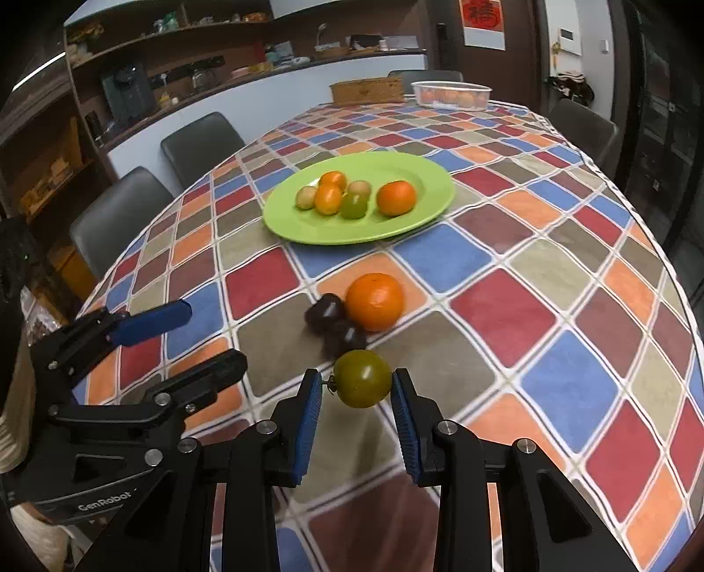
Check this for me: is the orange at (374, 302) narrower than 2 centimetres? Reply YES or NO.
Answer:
NO
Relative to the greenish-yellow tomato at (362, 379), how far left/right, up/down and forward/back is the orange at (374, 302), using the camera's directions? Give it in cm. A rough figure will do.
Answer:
right 1 / up 3 / forward 5
